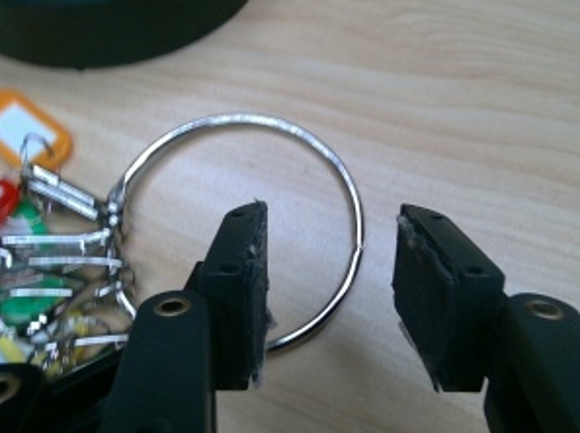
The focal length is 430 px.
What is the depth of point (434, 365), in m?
0.079
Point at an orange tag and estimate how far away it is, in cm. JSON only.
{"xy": [18, 131], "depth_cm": 15.5}
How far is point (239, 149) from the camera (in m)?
0.158
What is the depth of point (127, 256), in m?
0.139
